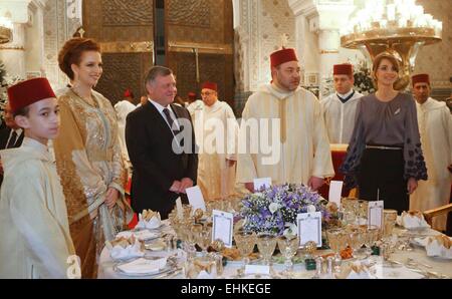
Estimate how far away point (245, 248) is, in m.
2.528
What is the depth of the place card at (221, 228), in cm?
265.4
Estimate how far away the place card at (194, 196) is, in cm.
327.9
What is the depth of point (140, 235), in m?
3.086
